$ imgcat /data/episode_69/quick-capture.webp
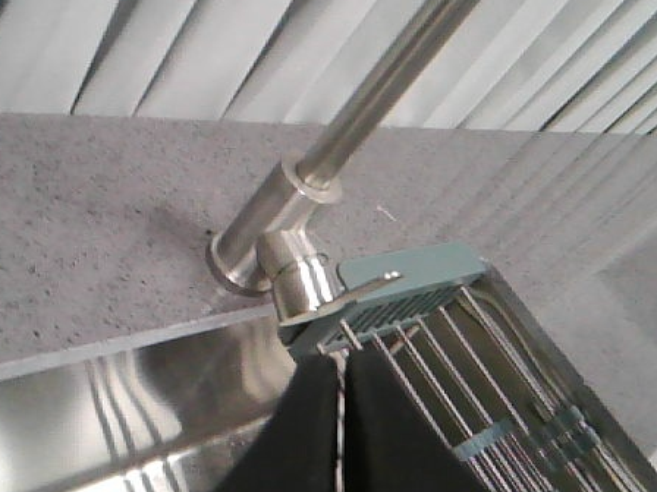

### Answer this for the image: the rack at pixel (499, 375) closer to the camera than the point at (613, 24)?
yes

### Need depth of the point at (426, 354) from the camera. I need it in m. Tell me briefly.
Somewhere near 0.637 m.

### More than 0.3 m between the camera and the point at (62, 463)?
yes

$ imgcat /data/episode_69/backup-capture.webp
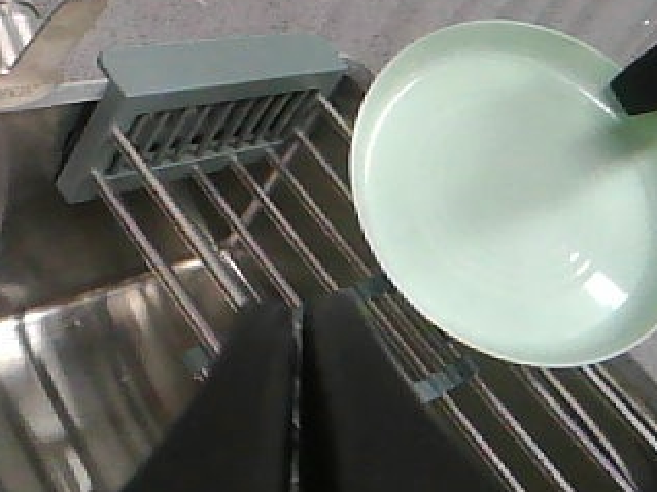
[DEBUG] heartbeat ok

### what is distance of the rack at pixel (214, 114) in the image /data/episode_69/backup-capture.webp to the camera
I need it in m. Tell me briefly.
Roughly 0.599 m from the viewpoint.

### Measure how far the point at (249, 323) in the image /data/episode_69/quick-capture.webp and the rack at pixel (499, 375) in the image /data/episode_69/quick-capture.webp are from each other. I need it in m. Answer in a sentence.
The distance is about 0.262 m.

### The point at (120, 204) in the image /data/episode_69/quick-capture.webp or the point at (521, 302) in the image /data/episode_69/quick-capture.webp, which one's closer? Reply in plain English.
The point at (120, 204) in the image /data/episode_69/quick-capture.webp, by the look of it.

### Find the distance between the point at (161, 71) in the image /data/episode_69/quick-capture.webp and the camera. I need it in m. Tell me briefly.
Around 0.512 m.

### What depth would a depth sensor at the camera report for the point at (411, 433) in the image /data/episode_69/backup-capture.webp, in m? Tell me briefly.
Depth: 0.089 m.

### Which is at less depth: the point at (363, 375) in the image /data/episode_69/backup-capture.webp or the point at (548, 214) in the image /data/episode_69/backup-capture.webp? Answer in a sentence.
The point at (363, 375) in the image /data/episode_69/backup-capture.webp is nearer the lens.

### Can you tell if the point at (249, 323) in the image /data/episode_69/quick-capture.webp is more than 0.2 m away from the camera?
yes

